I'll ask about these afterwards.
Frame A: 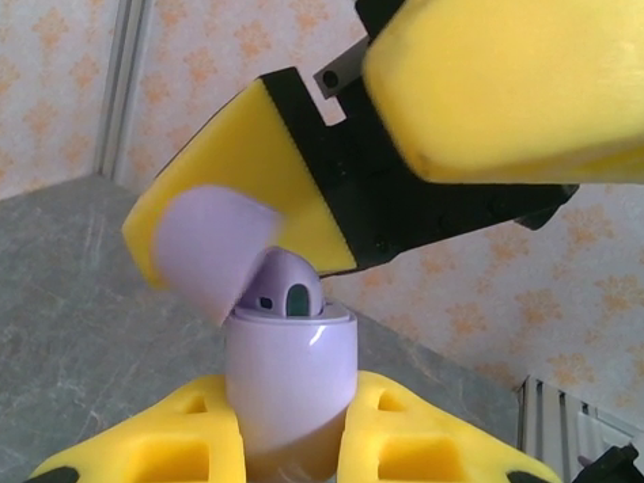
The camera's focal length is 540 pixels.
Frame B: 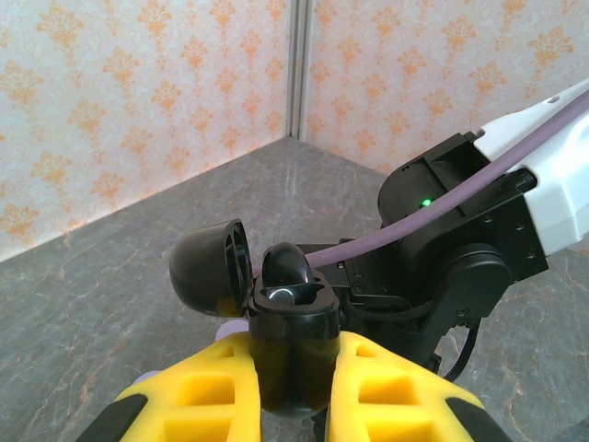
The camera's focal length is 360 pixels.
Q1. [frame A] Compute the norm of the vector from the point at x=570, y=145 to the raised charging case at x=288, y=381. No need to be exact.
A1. 5 centimeters

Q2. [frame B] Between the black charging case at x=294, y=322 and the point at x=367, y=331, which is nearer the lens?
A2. the black charging case at x=294, y=322

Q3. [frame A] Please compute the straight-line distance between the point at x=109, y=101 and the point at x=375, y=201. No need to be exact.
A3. 78 centimeters

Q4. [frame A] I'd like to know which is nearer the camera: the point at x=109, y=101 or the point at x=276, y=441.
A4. the point at x=276, y=441

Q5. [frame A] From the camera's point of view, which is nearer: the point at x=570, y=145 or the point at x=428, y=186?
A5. the point at x=570, y=145

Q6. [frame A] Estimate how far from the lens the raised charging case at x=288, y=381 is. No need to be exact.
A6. 7 centimeters

